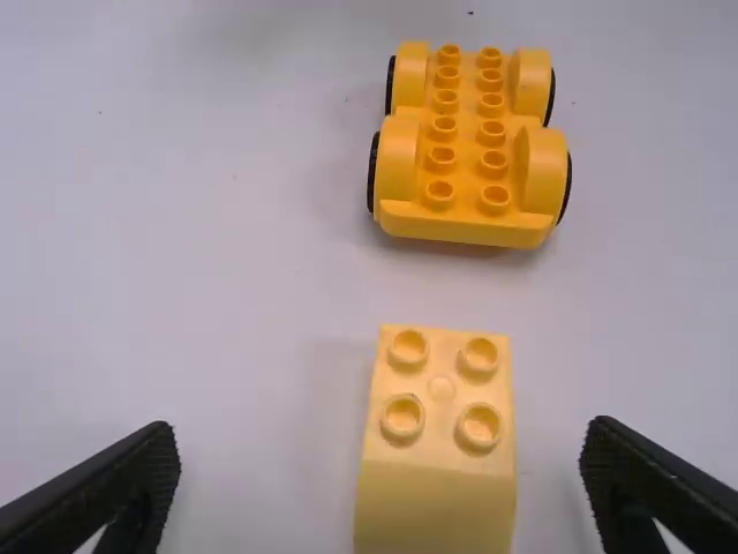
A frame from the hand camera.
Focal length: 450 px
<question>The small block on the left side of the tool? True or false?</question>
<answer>False</answer>
